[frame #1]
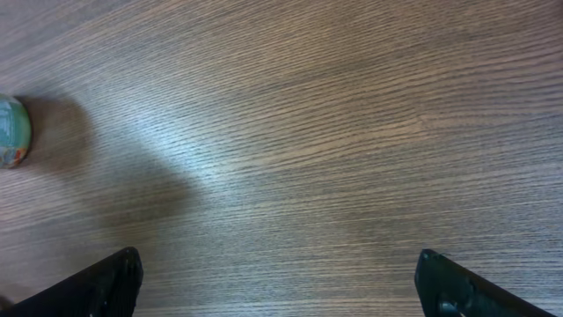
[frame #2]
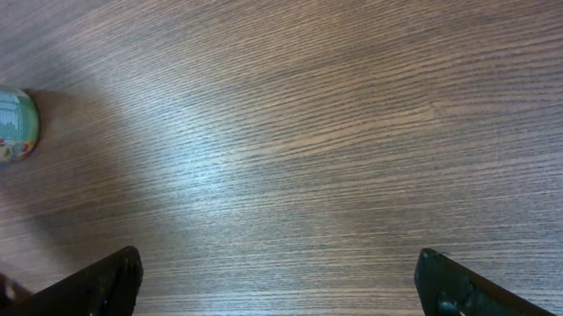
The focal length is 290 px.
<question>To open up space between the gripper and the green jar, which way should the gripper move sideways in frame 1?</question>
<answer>right</answer>
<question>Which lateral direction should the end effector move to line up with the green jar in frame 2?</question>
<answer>left</answer>
